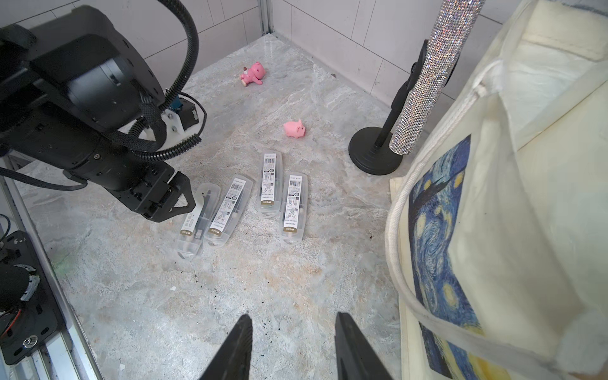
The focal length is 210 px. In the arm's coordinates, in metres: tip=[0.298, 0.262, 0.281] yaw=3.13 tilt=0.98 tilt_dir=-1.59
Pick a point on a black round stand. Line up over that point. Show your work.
Black round stand: pixel (376, 160)
Spot straight below the gripper: (292, 329)
Error right in the picture: about 0.170 m
Error up in the picture: about 0.285 m
Picture right, in the arm's axes = (cos(yaw), sin(yaw)) = (cos(3.13), sin(3.13)) = (-1.000, 0.012)
Picture up, in the arm's axes = (-sin(yaw), cos(yaw)) = (-0.012, -1.000)
Move = error right * picture right + error up * picture up = 0.170 * (-1.000, 0.012) + 0.285 * (-0.012, -1.000) = (-0.173, -0.283) m
Target = tip + move = (0.298, 0.262) + (-0.173, -0.283) = (0.125, -0.021) m
Distance to move = sqrt((-0.173)^2 + (-0.283)^2) = 0.332 m
Lined up before the move (within 0.02 m)? 0.332 >= 0.02, so no
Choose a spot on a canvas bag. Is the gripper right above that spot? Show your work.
Canvas bag: pixel (499, 275)
Spot straight below the gripper: (292, 329)
Error right in the picture: about 0.137 m
Error up in the picture: about 0.030 m
Picture right, in the arm's axes = (cos(yaw), sin(yaw)) = (cos(3.13), sin(3.13)) = (-1.000, 0.012)
Picture up, in the arm's axes = (-sin(yaw), cos(yaw)) = (-0.012, -1.000)
Move = error right * picture right + error up * picture up = 0.137 * (-1.000, 0.012) + 0.030 * (-0.012, -1.000) = (-0.137, -0.028) m
Target = tip + move = (0.298, 0.262) + (-0.137, -0.028) = (0.161, 0.234) m
Distance to move = sqrt((-0.137)^2 + (-0.028)^2) = 0.140 m
Lined up (within 0.02 m)? 0.140 >= 0.02, so no
